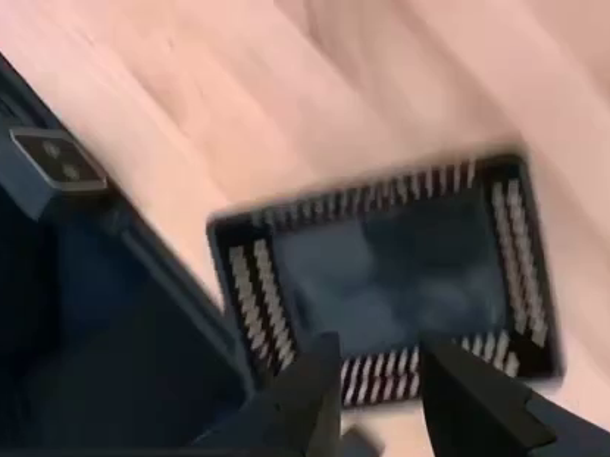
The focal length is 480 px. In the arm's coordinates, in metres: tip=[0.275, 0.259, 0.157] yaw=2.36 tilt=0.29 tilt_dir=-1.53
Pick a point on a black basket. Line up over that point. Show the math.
Black basket: pixel (381, 262)
Spot straight below the gripper: (423, 254)
Offset right in the image ≈ -0.024 m
Offset up in the image ≈ -0.006 m
Image right, in the arm's axes = (cos(yaw), sin(yaw)) = (cos(2.36), sin(2.36)) = (-0.710, 0.704)
Image up, in the arm's axes = (-sin(yaw), cos(yaw)) = (-0.704, -0.710)
Move = offset right × image right + offset up × image up = -0.024 × (-0.710, 0.704) + (-0.006) × (-0.704, -0.710) = (0.021, -0.013) m
Goal = tip + move = (0.275, 0.259) + (0.021, -0.013) = (0.296, 0.246) m
Length of the move = √(0.021² + (-0.013)²) = 0.025 m
Lined up already (within 0.02 m)? 0.025 ≥ 0.02, so no
